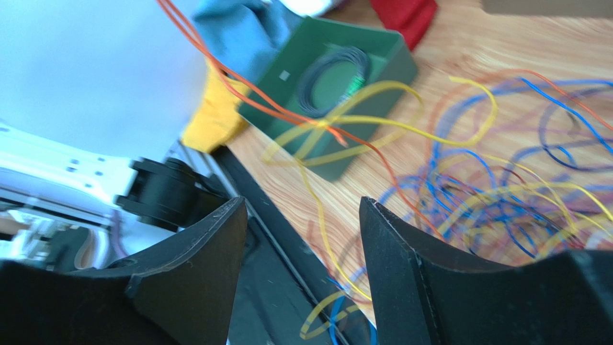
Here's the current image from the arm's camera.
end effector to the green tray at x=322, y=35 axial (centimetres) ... 40
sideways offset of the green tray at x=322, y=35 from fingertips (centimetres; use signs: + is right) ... 3
